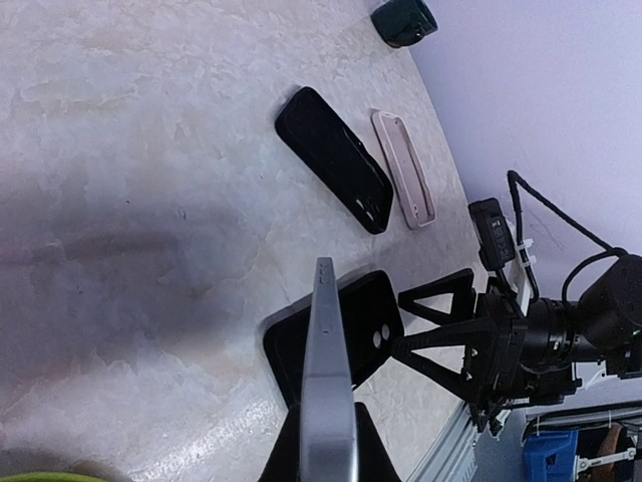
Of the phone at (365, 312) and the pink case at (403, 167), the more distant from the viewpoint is the pink case.
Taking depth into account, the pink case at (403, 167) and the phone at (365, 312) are 0.21 metres apart.
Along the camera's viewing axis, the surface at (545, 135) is 0.56 metres out.
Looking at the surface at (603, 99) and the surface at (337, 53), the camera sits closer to the surface at (337, 53).
